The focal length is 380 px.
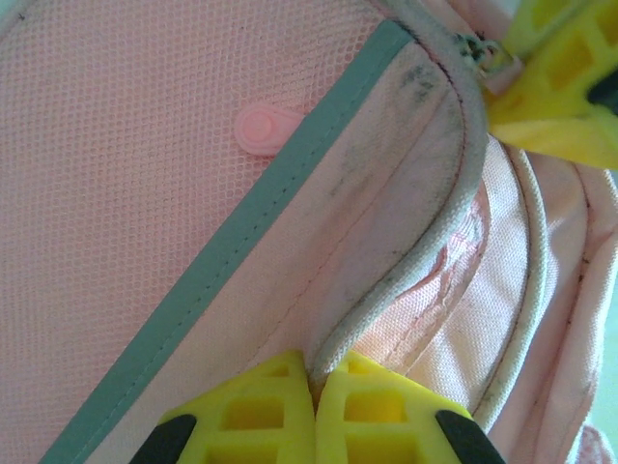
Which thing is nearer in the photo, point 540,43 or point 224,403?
point 224,403

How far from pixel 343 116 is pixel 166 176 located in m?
0.050

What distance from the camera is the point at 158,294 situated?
0.101 meters

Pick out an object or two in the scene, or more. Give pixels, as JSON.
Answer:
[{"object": "grey trim band", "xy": [261, 213]}]

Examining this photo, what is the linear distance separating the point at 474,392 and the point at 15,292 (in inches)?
5.12

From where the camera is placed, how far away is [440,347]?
0.326 ft

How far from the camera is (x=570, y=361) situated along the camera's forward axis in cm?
11.8

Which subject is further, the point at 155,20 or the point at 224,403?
the point at 155,20

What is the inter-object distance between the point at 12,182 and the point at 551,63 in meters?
0.144

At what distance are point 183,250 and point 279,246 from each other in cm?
2.7

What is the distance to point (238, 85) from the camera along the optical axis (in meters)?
0.101

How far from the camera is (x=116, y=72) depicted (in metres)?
0.105

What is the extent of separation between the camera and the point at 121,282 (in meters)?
0.103

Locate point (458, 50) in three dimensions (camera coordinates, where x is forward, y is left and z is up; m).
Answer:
(0.085, -0.033, 0.040)

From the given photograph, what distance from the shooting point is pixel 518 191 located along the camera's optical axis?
0.354 ft

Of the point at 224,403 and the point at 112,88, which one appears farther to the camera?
the point at 112,88

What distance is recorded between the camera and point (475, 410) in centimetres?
10.0

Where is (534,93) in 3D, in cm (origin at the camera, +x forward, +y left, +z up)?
(8.9, -5.3, 3.2)
